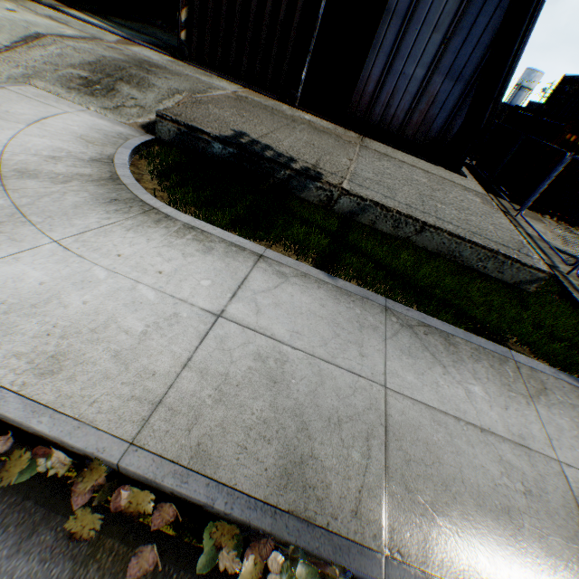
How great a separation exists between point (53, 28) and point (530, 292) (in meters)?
14.3

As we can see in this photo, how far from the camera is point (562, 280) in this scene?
6.86 meters

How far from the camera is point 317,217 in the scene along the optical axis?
5.36 m

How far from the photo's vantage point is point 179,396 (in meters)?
2.30

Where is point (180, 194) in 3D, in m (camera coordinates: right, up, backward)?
(-1.80, 1.58, -4.79)

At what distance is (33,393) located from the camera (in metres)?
2.03

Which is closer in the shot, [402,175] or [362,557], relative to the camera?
[362,557]

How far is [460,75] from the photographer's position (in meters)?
8.87

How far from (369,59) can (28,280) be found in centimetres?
1094

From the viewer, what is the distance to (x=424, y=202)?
21.2ft

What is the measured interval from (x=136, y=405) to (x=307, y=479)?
1.38 m

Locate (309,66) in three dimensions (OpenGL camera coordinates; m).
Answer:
(0.68, 7.47, -9.70)

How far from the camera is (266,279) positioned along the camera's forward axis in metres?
3.69

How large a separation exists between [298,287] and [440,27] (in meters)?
9.85

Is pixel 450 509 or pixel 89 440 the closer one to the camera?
pixel 89 440

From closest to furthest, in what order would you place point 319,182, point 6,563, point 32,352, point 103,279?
point 6,563
point 32,352
point 103,279
point 319,182

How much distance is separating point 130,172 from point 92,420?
4.42 meters

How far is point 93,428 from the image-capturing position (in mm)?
1982

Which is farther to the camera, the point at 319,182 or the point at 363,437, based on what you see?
the point at 319,182

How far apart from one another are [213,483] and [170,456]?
345 mm

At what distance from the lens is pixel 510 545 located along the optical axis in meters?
2.21

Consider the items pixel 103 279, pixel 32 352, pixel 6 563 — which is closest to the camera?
pixel 6 563

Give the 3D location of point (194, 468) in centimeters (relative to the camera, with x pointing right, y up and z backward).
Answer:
(-65, -122, -198)
